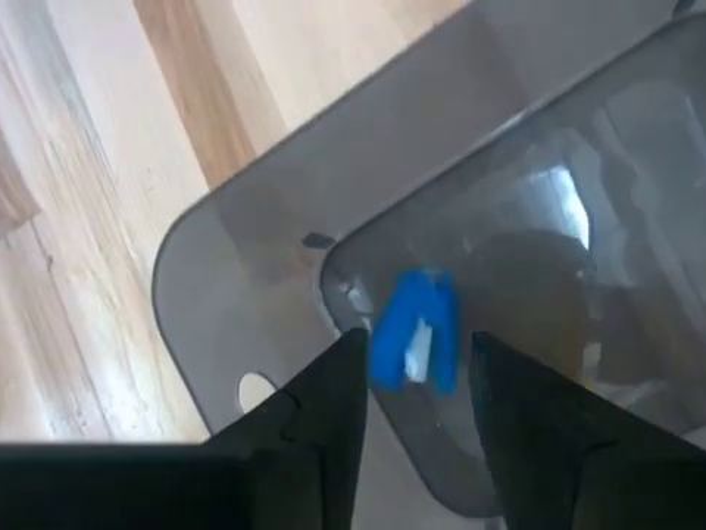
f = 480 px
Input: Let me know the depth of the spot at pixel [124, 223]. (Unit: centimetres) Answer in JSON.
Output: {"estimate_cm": 22.8}
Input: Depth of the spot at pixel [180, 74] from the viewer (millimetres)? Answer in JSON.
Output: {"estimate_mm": 217}
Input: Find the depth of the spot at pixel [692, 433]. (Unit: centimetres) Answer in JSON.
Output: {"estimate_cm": 15.2}
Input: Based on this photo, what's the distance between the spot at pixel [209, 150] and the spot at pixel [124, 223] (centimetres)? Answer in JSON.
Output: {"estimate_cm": 5.6}
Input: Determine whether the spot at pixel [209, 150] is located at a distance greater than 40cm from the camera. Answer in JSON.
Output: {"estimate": false}
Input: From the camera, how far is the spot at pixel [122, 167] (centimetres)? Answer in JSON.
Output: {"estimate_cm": 22.8}
